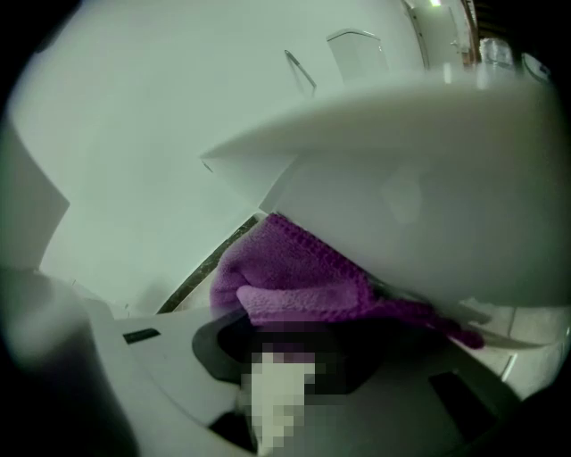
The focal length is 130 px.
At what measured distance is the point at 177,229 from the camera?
59.6cm

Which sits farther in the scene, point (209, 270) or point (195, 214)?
point (209, 270)

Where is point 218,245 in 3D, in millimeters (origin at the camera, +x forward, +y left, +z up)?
(764, 417, -100)

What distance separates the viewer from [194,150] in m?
0.494

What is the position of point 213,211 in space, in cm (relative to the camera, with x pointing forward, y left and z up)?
(67.0, 39.4, 9.4)

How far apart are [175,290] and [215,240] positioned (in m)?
0.479

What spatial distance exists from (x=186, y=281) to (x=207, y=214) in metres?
0.488

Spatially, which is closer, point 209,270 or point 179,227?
point 179,227

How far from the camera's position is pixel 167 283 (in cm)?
66.1

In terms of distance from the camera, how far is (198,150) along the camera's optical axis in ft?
1.648

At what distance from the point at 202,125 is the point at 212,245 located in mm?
634

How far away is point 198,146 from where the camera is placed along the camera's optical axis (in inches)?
19.49

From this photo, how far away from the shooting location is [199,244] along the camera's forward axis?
27.40 inches

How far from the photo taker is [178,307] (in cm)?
73.0

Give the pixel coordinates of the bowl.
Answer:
(419, 195)

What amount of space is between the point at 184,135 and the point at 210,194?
0.307m

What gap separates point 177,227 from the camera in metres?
0.595

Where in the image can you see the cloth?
(294, 282)

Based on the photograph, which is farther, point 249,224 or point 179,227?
point 249,224
